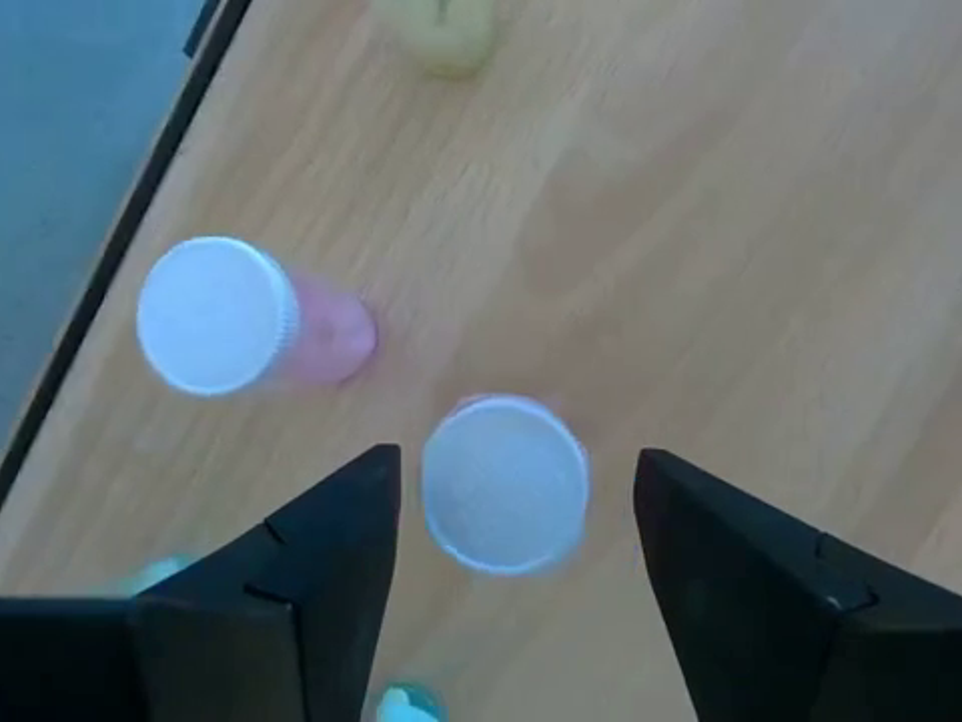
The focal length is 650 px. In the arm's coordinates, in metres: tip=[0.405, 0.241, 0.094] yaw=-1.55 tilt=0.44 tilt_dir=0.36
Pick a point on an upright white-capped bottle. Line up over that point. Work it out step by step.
Upright white-capped bottle: at (504, 482)
Going straight down, the gripper lands at: (522, 479)
Error right in the image ≈ -0.002 m
Error up in the image ≈ 0.000 m
Image right, in the arm's axes = (cos(yaw), sin(yaw)) = (cos(-1.55), sin(-1.55)) = (0.021, -1.000)
Image up, in the arm's axes = (-sin(yaw), cos(yaw)) = (1.000, 0.021)
Move = error right × image right + error up × image up = -0.002 × (0.021, -1.000) + 0.000 × (1.000, 0.021) = (0.000, 0.002) m
New position = tip + move = (0.405, 0.241) + (0.000, 0.002) = (0.405, 0.243) m
Length of the move = √(0.000² + 0.002²) = 0.002 m
Lined up before the move (within 0.02 m)? 0.002 < 0.02, so yes
